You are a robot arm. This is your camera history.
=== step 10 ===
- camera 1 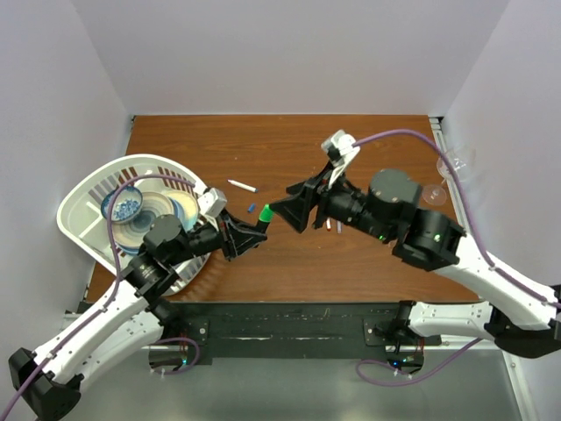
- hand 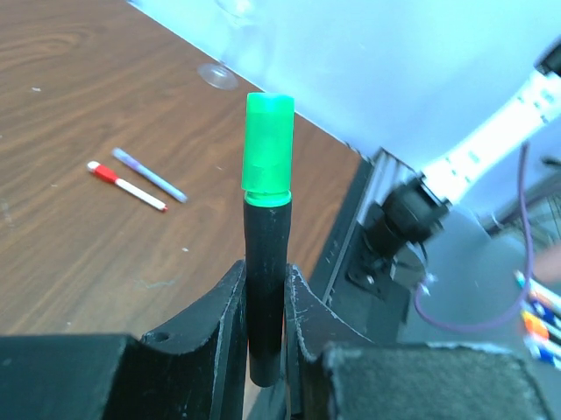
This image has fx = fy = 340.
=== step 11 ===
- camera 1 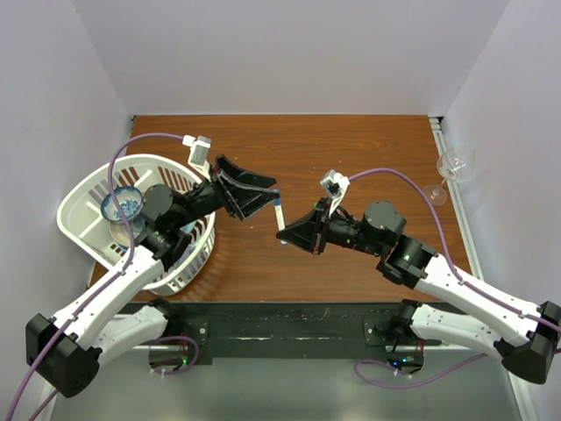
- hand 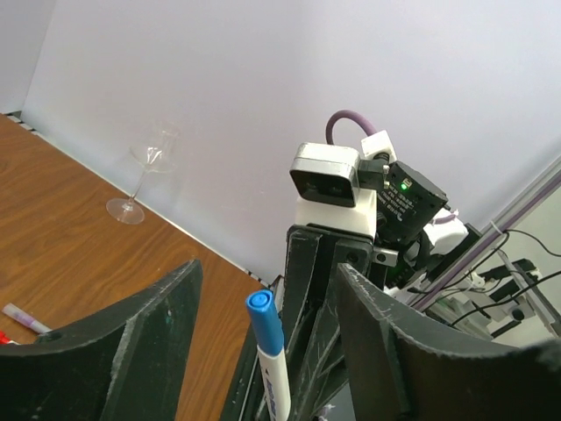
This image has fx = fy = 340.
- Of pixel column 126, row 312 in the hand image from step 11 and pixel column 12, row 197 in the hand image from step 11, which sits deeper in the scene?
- pixel column 12, row 197 in the hand image from step 11
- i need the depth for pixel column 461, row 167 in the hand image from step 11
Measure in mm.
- 710 millimetres, roughly.
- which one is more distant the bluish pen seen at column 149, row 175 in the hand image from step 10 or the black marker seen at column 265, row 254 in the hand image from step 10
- The farther one is the bluish pen.
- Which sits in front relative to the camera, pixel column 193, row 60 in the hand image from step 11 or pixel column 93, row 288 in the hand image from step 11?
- The closer one is pixel column 93, row 288 in the hand image from step 11.
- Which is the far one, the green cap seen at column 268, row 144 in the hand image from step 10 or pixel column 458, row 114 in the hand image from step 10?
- Pixel column 458, row 114 in the hand image from step 10 is more distant.
